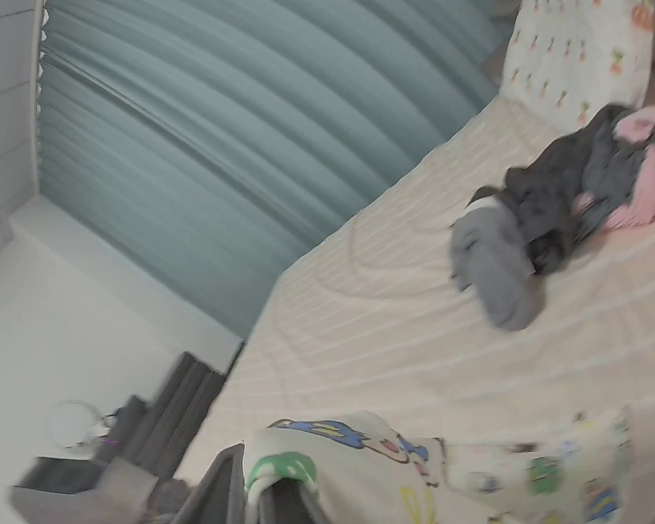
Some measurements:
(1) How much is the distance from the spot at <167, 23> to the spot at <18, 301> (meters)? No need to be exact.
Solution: 2.9 metres
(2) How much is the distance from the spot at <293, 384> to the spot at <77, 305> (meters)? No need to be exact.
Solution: 2.8 metres
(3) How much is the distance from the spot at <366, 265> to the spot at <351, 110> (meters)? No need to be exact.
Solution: 0.9 metres
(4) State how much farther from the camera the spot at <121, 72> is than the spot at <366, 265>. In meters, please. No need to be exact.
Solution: 0.3 metres
